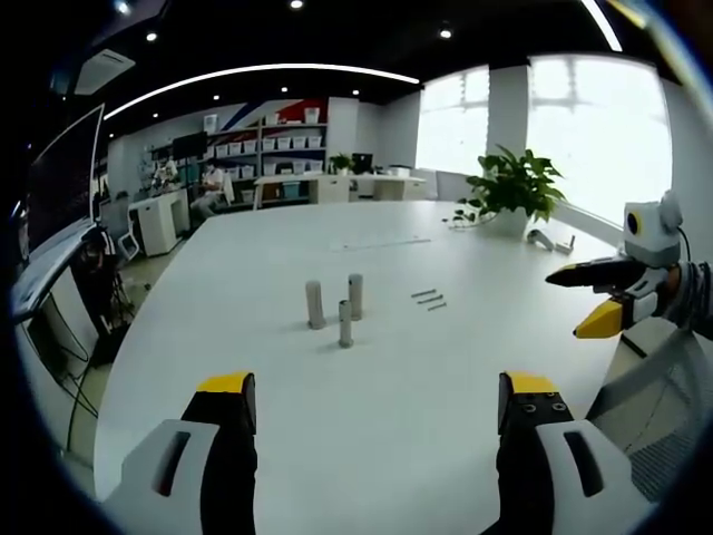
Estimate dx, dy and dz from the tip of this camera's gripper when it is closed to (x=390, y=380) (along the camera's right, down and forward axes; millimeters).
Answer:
(18, 59, 123)

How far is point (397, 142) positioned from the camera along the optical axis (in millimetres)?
4736

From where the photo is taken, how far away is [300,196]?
4574 mm

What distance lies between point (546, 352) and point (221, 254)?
71.0 cm

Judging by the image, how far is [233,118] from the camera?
4.007 metres

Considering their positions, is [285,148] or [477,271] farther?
[285,148]

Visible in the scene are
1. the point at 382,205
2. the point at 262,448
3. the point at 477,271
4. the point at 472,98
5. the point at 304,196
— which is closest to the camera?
the point at 262,448

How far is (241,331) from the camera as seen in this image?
0.942 ft

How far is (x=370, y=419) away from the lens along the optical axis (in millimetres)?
194

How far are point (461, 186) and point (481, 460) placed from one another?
187.5cm

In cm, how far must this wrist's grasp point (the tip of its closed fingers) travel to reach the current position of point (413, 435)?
11.6

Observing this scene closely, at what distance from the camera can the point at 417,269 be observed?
0.496 meters

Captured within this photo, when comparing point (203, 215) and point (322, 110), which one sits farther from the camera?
point (322, 110)

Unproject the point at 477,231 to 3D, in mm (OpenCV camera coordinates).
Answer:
(403, -159, 823)

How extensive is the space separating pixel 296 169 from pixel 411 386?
5.309 m

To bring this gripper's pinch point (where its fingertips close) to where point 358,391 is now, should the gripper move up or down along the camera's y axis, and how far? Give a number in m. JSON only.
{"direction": "down", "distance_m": 0.064}

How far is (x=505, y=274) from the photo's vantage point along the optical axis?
495 millimetres

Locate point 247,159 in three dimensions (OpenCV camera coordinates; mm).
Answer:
(-2715, -2499, 4266)

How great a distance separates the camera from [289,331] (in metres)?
0.300

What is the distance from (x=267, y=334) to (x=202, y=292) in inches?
7.77

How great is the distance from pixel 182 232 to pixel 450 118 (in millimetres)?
4752

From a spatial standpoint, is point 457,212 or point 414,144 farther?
point 414,144

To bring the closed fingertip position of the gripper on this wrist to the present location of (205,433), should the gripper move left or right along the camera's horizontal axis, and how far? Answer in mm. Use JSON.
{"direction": "left", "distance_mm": 59}

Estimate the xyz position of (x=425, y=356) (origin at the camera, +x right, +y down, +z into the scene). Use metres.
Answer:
(0.067, 0.102, 0.274)

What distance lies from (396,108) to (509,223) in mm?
5211

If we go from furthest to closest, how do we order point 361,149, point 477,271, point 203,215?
point 361,149, point 203,215, point 477,271

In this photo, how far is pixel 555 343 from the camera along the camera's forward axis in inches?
10.99
